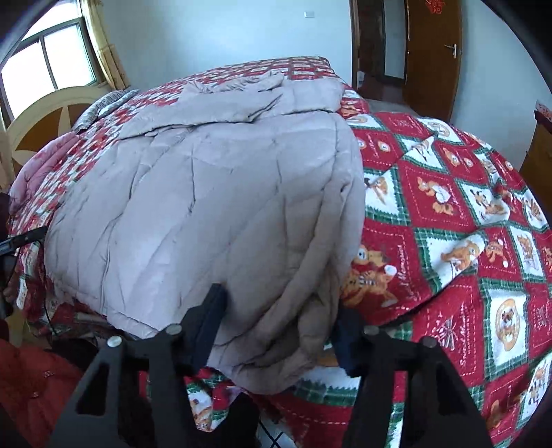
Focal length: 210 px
What is the depth value of pixel (354, 159)?
14.8 cm.
What's the camera's distance to pixel (375, 105)?
171.5 cm.
How far does the camera sit from pixel (262, 202)?
13.5 cm.
Report the depth value at pixel (240, 99).
25.1 cm.
Find the difference in distance from the camera, pixel (169, 107) versus pixel (186, 342).
23.8 cm.
How far is it from pixel (375, 105) over to pixel (240, 99)?
219.5 cm.
